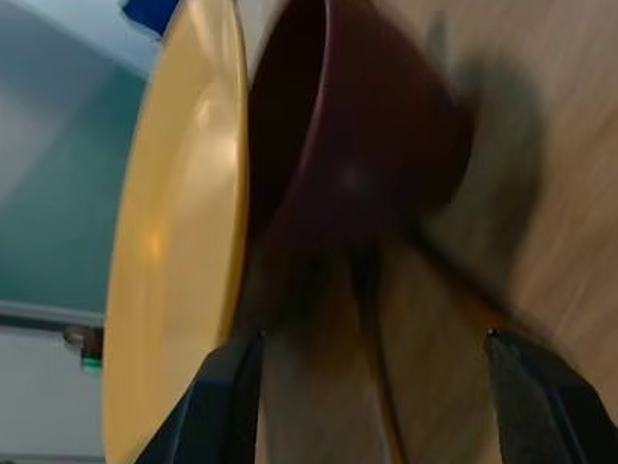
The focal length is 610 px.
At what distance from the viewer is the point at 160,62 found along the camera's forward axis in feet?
1.08

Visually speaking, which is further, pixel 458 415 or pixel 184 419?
pixel 458 415

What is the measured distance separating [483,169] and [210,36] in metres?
0.14

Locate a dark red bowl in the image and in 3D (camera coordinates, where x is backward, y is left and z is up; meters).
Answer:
[351, 140], at (-0.183, -0.013, 0.027)

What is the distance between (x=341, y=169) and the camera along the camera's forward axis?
0.18 metres

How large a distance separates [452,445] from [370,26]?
0.14m

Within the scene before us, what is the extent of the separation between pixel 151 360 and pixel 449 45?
19.7 cm

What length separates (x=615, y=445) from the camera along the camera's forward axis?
72mm

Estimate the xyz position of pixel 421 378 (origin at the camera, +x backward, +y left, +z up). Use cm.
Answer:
(-22.4, -4.1, -5.4)

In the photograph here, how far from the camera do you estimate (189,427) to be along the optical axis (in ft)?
0.25

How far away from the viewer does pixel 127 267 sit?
1.162 ft

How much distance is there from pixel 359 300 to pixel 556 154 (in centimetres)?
12.3

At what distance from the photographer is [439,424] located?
21.0 centimetres

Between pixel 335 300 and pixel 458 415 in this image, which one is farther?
pixel 335 300

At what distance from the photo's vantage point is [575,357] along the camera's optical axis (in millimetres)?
160

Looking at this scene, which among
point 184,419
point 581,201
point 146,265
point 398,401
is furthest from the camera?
point 146,265

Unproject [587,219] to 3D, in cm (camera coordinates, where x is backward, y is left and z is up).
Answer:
(-16.5, -7.5, 0.3)

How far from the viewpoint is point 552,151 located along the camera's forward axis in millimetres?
182
